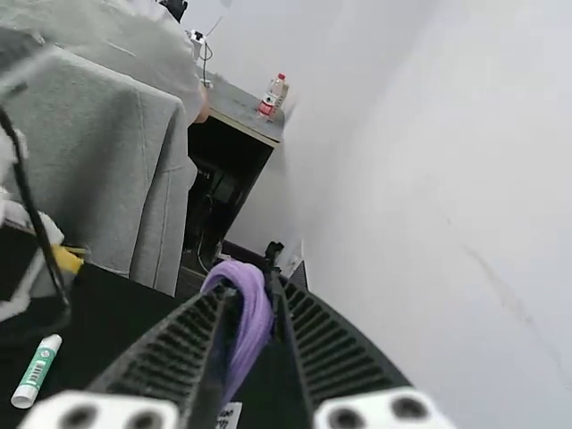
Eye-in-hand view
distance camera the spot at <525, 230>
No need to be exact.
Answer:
29 inches.
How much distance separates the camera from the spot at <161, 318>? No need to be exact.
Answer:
23 inches.
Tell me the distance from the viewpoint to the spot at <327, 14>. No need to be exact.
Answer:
79 inches.
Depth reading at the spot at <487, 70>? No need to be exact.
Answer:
41 inches.
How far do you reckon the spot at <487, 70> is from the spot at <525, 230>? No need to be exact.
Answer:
20 inches.
